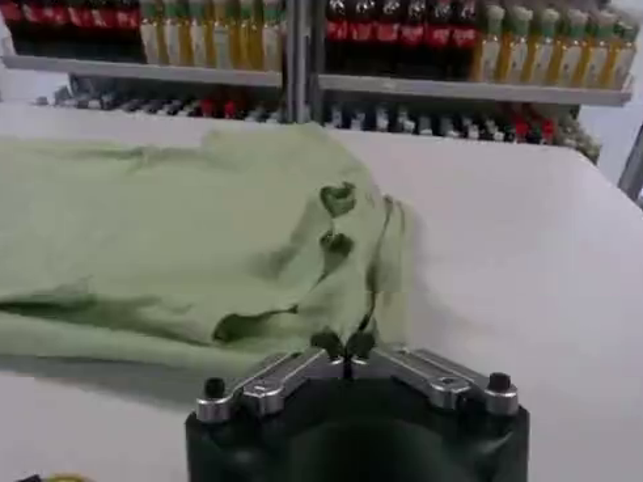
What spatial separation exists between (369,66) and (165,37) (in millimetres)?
611

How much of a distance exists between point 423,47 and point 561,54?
0.38m

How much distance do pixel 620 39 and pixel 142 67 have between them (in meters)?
1.36

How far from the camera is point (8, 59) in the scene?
4.469 feet

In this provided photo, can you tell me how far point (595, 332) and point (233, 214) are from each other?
0.30 meters

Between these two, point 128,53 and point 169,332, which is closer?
point 169,332

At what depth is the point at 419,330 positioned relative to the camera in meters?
0.28

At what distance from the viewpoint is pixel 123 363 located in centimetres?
24.9

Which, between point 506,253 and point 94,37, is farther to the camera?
point 94,37

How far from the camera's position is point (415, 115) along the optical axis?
4.814ft

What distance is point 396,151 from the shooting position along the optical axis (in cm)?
57.2

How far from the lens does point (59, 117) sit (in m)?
0.65

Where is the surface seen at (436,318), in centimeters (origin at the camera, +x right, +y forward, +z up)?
(7.8, 29.1, -5.3)

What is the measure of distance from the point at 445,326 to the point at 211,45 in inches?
49.80

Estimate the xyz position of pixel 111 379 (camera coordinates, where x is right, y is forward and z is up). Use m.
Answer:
(-0.115, 0.239, -0.076)

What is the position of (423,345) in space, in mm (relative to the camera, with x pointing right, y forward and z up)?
(64, 270, -65)

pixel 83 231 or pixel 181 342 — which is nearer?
pixel 181 342

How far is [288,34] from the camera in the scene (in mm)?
1165

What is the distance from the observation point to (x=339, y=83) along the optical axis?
1274mm

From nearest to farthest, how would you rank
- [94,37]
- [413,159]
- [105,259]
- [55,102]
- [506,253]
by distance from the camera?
[105,259] → [506,253] → [413,159] → [94,37] → [55,102]

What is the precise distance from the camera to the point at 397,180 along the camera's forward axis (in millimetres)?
491

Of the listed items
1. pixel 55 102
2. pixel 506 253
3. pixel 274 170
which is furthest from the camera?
pixel 55 102

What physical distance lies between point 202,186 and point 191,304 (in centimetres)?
20.5
